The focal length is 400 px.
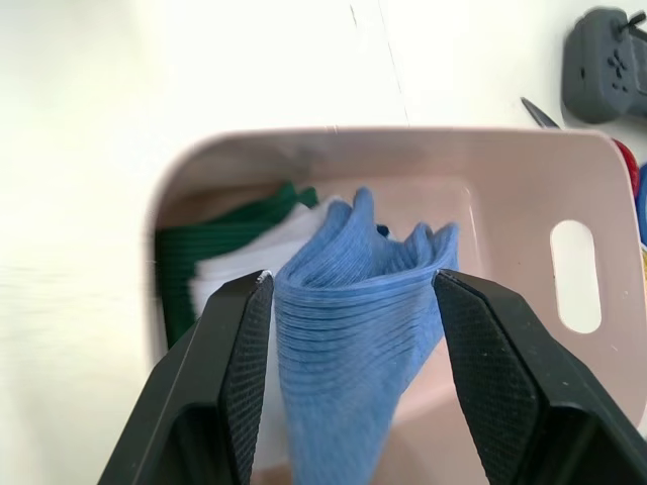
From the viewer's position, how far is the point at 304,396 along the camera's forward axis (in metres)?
0.12

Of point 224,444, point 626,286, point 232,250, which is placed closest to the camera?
point 224,444

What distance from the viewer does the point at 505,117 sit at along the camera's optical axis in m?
0.33

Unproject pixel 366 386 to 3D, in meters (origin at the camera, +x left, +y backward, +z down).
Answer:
(-0.013, -0.121, 0.045)

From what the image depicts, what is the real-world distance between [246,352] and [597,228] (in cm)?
23.1

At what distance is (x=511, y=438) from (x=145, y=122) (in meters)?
0.19

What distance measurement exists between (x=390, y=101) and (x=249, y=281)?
211 millimetres

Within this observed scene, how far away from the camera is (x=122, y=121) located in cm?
18.3

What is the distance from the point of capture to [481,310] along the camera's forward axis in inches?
2.93

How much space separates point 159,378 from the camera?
6.2 centimetres

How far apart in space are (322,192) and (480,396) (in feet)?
0.53

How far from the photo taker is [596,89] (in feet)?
1.04

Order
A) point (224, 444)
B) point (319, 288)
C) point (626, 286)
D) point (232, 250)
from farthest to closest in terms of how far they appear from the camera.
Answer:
point (626, 286)
point (232, 250)
point (319, 288)
point (224, 444)

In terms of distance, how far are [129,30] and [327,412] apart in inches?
7.51

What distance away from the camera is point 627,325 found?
0.739 feet

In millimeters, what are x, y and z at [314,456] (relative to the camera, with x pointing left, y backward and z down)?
(3, -123, 68)

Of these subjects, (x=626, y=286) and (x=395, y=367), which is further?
(x=626, y=286)

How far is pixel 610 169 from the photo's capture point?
0.20m

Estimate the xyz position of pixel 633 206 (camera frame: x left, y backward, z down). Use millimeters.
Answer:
(-161, -204, -17)

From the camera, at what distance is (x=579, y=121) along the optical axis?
1.184 feet

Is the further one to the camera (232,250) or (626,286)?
(626,286)

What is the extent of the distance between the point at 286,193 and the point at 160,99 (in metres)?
0.08

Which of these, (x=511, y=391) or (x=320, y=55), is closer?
(x=511, y=391)
